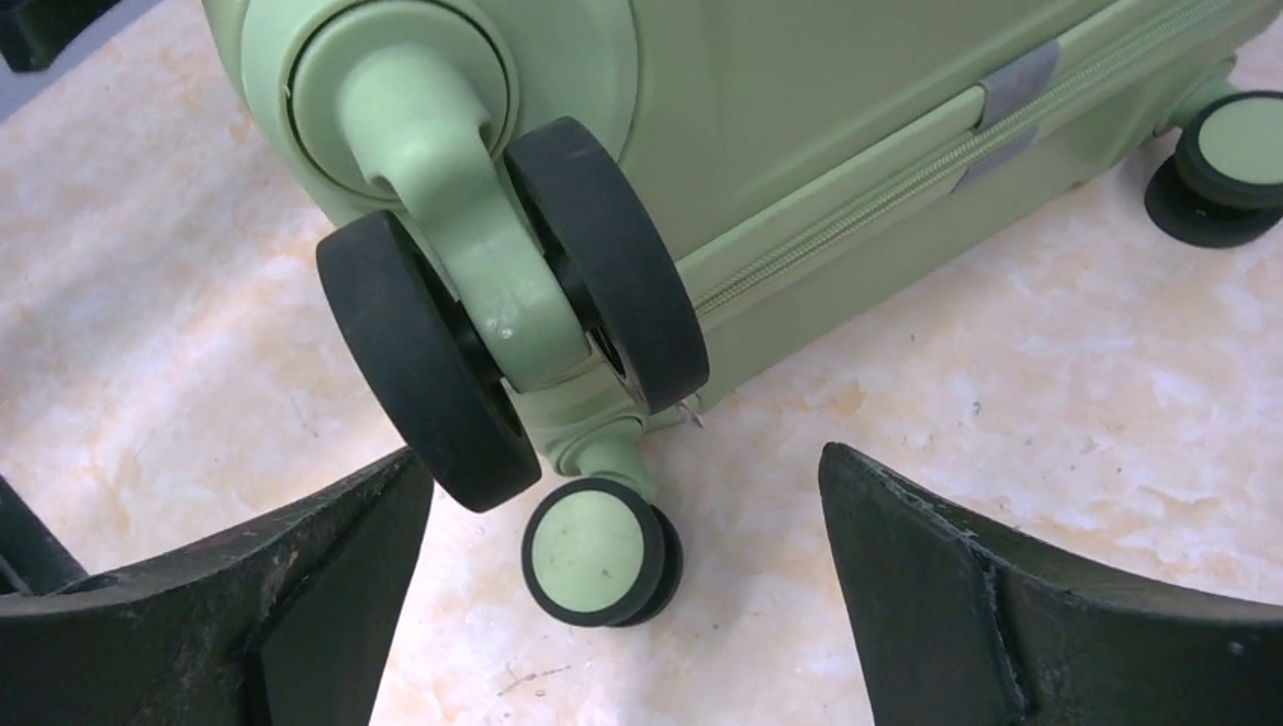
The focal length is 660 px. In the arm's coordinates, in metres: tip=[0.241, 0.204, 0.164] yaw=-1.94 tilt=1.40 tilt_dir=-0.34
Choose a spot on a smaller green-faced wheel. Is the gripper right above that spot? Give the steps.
Smaller green-faced wheel: at (599, 543)
Going straight down, the gripper lands at: (624, 457)
Error right in the image ≈ -0.026 m
Error up in the image ≈ 0.009 m (as if seen from straight overhead; perspective puts the point's pixel below the landing spot)
Image right, in the arm's axes = (cos(yaw), sin(yaw)) = (cos(-1.94), sin(-1.94)) = (-0.361, -0.933)
Image up, in the arm's axes = (-sin(yaw), cos(yaw)) = (0.933, -0.361)
Move = error right × image right + error up × image up = -0.026 × (-0.361, -0.933) + 0.009 × (0.933, -0.361) = (0.018, 0.021) m
Target = tip + move = (0.241, 0.204) + (0.018, 0.021) = (0.259, 0.225) m
Length of the move = √(0.018² + 0.021²) = 0.028 m
Lined up (within 0.02 m)? 0.028 ≥ 0.02, so no
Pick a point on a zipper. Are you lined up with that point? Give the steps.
Zipper: at (861, 210)
Going straight down, the gripper lands at: (624, 457)
Error right in the image ≈ 0.074 m
Error up in the image ≈ 0.102 m
Image right, in the arm's axes = (cos(yaw), sin(yaw)) = (cos(-1.94), sin(-1.94)) = (-0.361, -0.933)
Image up, in the arm's axes = (-sin(yaw), cos(yaw)) = (0.933, -0.361)
Move = error right × image right + error up × image up = 0.074 × (-0.361, -0.933) + 0.102 × (0.933, -0.361) = (0.068, -0.106) m
Target = tip + move = (0.241, 0.204) + (0.068, -0.106) = (0.309, 0.098) m
Length of the move = √(0.068² + (-0.106)²) = 0.126 m
Lined up (within 0.02 m)? 0.126 ≥ 0.02, so no
